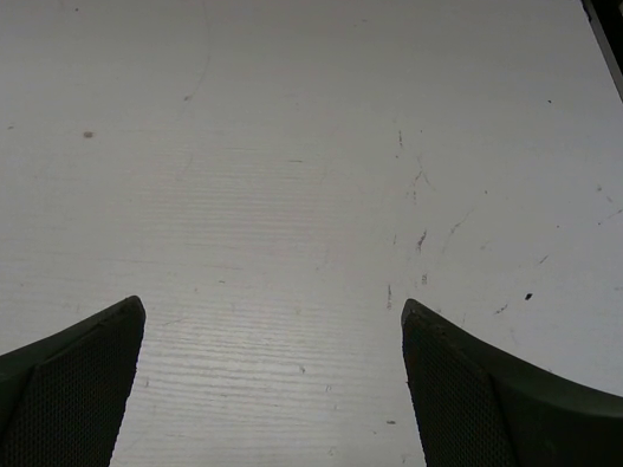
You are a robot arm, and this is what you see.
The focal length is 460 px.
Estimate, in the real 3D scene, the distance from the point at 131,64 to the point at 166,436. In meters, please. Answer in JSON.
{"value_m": 0.273}

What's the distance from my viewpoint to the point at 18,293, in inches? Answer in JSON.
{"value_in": 10.0}

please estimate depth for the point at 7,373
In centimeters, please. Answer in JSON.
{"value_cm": 8.3}

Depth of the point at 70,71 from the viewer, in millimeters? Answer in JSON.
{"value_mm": 346}

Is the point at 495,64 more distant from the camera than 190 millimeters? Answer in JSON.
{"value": true}

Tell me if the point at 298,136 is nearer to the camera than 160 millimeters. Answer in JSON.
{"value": false}

